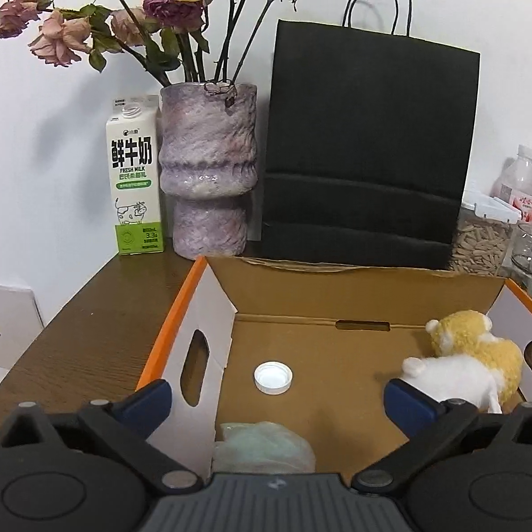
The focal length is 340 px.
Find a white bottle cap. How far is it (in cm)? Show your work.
Pixel: (272, 376)
Opposite edges: (254, 377), (291, 377)
Span in pixels = 291 - 254 = 37 px
True span: about 3.0 cm
Depth = focal length * true span / span in pixels = 340 * 3.0 / 37 = 27.6 cm
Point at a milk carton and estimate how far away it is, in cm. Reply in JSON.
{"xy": [133, 150], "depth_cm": 39.5}
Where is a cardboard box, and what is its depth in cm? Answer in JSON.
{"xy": [254, 312], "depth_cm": 34.0}
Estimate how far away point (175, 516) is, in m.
0.047
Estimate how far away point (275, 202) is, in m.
0.407
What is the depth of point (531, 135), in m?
0.403
